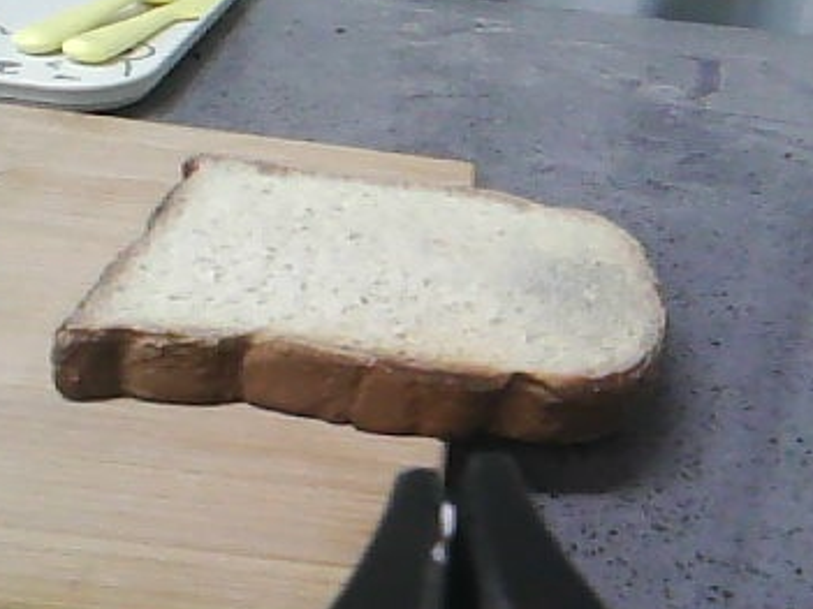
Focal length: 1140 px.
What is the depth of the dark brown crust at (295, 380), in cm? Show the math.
Actual span ≈ 13.1 cm
Opposite edges: (53, 374), (639, 390)
Span in the image = √((639 − 53)² + (390 − 374)²) = 586 px
Distance = focal length × actual span ÷ span in the image = 1140 × 13.1 ÷ 586 = 25.5 cm
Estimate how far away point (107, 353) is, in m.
0.25
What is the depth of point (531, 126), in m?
0.51
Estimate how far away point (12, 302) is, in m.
0.29
